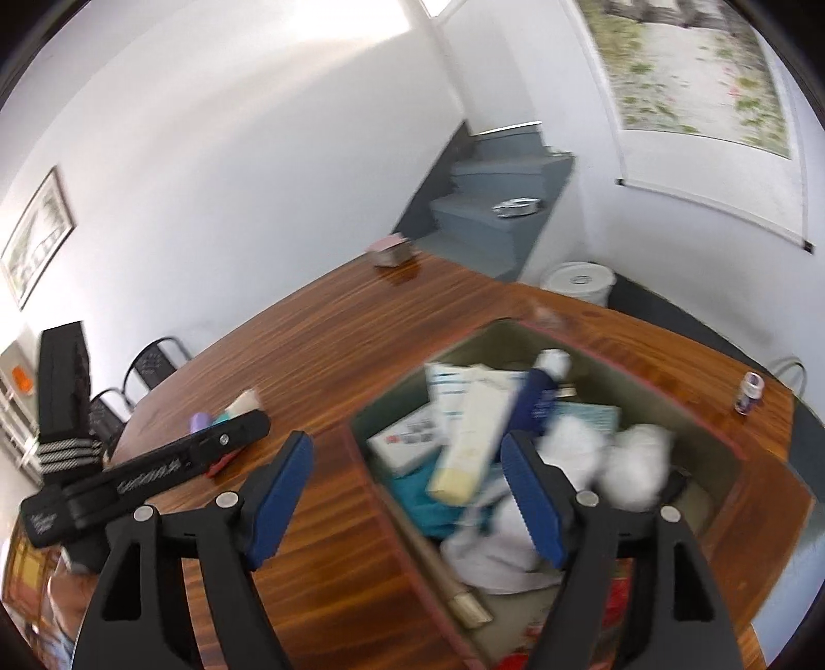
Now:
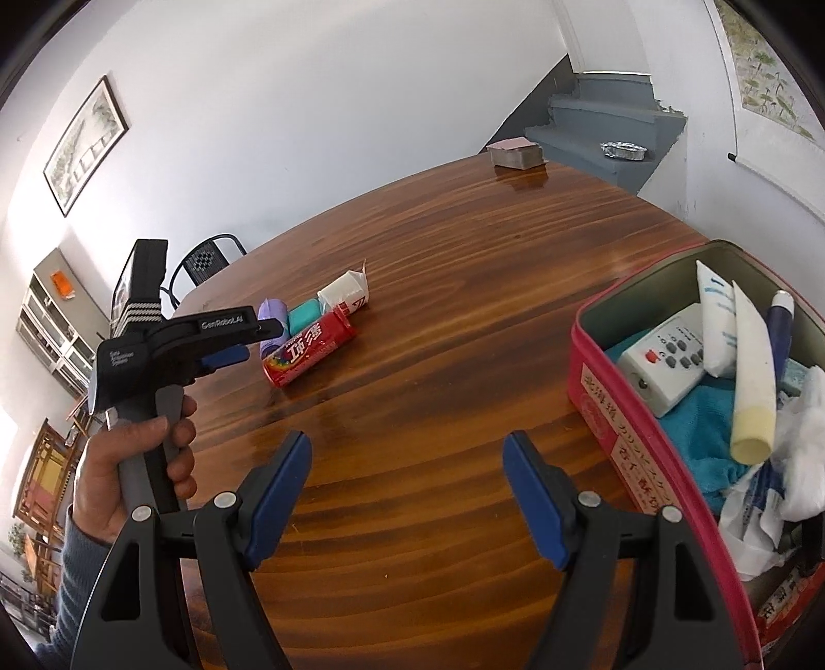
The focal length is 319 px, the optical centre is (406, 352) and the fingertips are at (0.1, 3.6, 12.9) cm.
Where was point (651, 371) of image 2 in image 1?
[388, 449]
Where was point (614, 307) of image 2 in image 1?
[380, 406]
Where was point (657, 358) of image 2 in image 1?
[397, 439]
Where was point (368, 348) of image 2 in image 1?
[263, 445]
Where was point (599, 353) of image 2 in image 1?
[353, 443]
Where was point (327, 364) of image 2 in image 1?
[237, 459]
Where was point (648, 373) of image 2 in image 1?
[385, 451]
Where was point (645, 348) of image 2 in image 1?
[388, 434]
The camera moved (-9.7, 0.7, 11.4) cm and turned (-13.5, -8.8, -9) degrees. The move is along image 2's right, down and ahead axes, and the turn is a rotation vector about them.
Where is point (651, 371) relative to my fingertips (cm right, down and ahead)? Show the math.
In image 1: (388, 449)
Lens distortion: too large to triangulate
Estimated depth ≈ 11.5 cm
Right of the camera ≈ 11.3 cm
Down from the camera ≈ 0.9 cm
Offset = (right, down, depth) - fingertips = (11.3, 0.9, 11.5) - (0.1, 3.6, 12.9) = (11.2, -2.7, -1.4) cm
Would closing now pinch that exact spot? no
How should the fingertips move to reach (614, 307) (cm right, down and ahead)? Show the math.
In image 1: (380, 406)
Lens distortion: too large to triangulate
Estimated depth ≈ 15.3 cm
Right of the camera ≈ 12.0 cm
Down from the camera ≈ -2.6 cm
Offset = (right, down, depth) - fingertips = (12.0, -2.6, 15.3) - (0.1, 3.6, 12.9) = (11.9, -6.2, 2.4) cm
Would closing now pinch that exact spot? no
